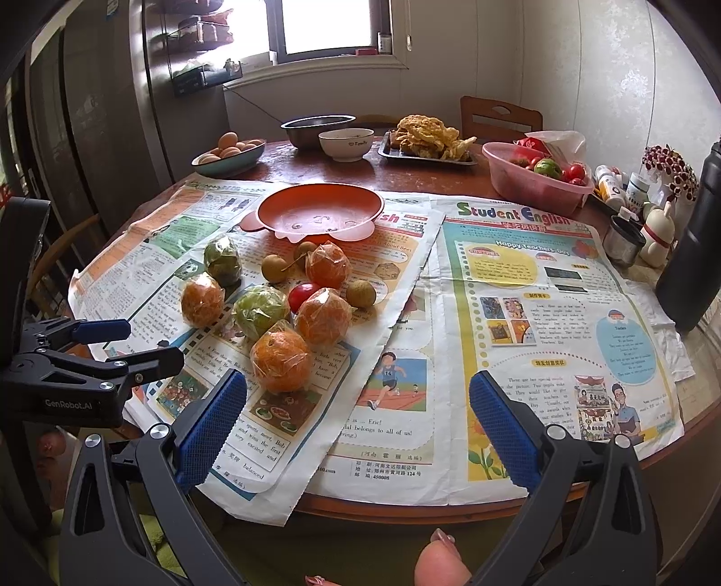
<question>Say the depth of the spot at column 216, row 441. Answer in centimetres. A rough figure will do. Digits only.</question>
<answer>8</answer>
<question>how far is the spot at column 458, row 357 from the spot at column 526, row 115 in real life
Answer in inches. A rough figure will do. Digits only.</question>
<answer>52</answer>
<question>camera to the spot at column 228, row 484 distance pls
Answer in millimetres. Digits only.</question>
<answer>128</answer>
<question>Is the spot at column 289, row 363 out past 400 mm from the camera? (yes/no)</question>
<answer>No.</answer>
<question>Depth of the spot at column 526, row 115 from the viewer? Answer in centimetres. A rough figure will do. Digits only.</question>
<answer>89</answer>
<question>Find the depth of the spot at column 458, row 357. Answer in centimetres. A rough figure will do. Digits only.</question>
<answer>19</answer>
